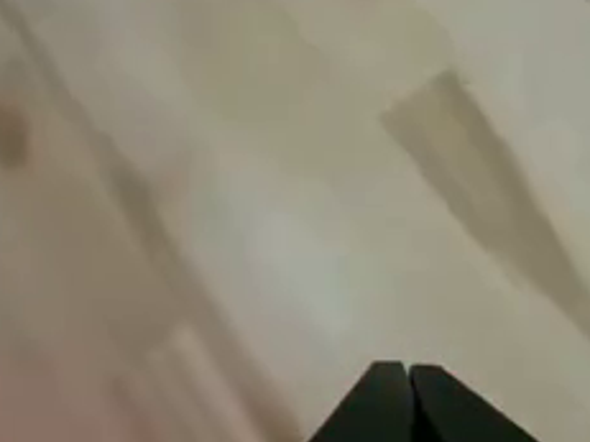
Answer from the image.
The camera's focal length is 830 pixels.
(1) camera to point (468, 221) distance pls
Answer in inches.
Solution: Roughly 11.1in.
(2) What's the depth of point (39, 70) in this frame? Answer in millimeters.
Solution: Depth: 347mm.
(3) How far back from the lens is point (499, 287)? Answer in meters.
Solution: About 0.273m.
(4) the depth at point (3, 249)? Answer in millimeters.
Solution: Somewhere near 324mm.
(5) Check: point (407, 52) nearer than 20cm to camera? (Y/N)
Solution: N.
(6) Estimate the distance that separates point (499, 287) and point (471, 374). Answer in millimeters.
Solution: 31mm or so.
